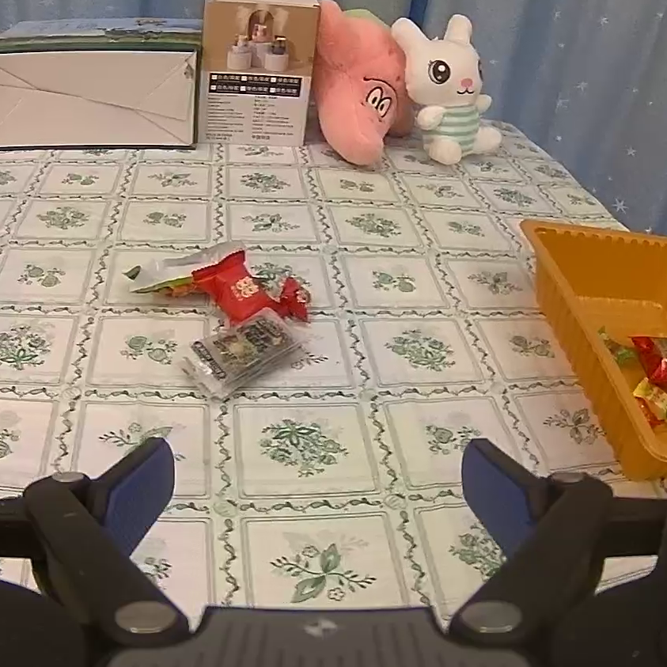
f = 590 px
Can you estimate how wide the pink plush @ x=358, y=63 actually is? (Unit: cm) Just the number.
11.5

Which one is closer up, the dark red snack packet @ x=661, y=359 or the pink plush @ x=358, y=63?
dark red snack packet

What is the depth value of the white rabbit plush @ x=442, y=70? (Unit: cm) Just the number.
66.0

